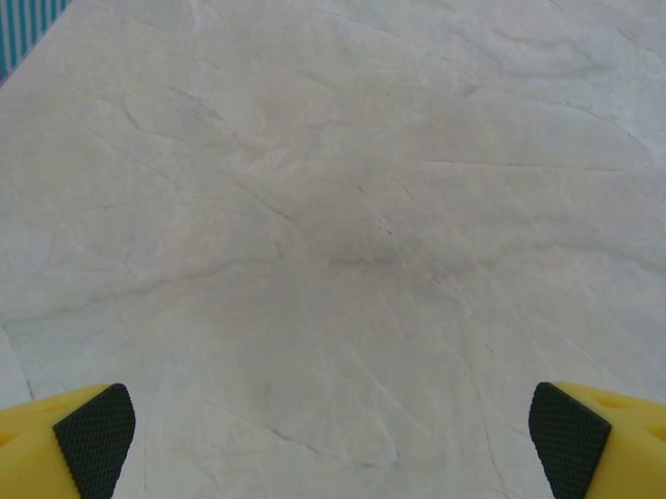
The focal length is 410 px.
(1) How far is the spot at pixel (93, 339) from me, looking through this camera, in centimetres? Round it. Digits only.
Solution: 19
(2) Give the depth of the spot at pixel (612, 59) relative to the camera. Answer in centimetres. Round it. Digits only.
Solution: 23
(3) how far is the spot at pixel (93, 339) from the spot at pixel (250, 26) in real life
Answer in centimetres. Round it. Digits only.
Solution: 20
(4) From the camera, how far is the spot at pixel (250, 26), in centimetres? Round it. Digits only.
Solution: 25
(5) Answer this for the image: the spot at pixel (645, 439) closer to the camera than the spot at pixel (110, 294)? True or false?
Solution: true
